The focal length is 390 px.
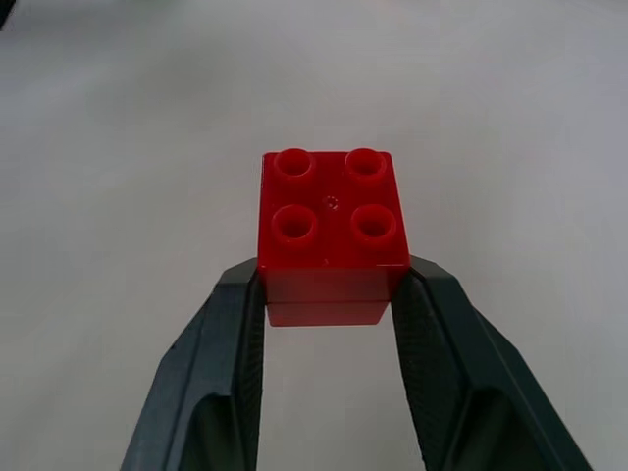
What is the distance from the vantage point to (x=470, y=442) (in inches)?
2.46

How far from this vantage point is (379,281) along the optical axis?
85 millimetres

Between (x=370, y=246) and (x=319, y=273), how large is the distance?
0.039 ft

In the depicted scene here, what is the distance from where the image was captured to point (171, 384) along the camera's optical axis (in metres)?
0.06

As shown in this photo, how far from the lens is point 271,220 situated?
0.280 feet

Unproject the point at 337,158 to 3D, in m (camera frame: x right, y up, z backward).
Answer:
(0.007, 0.018, -0.094)

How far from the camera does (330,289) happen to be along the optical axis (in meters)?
0.09

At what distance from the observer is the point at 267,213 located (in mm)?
86

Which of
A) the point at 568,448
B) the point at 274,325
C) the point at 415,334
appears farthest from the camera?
the point at 274,325

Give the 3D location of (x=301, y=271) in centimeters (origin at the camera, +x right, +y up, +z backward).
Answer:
(-0.1, -0.8, -8.1)

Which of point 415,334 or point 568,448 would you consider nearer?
point 568,448

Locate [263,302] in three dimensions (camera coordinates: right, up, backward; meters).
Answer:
(-0.010, -0.015, -0.086)

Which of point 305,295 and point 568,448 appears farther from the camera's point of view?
point 305,295

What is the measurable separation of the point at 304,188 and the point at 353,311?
0.110 feet

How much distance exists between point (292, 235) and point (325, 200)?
0.01 m

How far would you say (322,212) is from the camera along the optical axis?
86 mm

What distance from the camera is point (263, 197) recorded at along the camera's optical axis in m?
0.09

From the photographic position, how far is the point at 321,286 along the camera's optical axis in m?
0.09

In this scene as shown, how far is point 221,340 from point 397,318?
0.04m

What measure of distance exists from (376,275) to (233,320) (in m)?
0.03

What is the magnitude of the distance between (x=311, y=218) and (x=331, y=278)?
0.01 meters

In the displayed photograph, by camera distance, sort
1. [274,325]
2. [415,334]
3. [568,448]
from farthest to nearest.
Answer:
[274,325]
[415,334]
[568,448]
